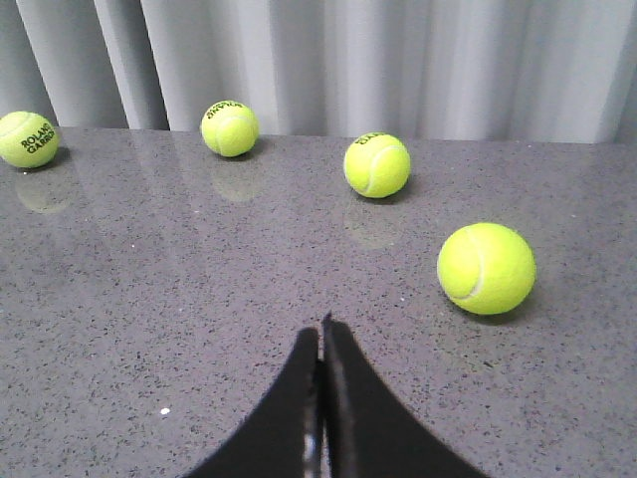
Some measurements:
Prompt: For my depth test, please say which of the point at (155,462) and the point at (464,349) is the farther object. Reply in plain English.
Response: Of the point at (155,462) and the point at (464,349), the camera is farther from the point at (464,349).

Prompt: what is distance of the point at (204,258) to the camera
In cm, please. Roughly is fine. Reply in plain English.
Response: The estimated depth of the point at (204,258) from the camera is 44 cm.

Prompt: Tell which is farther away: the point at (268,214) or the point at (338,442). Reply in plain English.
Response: Ranking the point at (268,214) and the point at (338,442) by depth, the farther comes out as the point at (268,214).

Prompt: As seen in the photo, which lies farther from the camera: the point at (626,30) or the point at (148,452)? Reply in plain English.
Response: Measured from the camera, the farther of the point at (626,30) and the point at (148,452) is the point at (626,30).

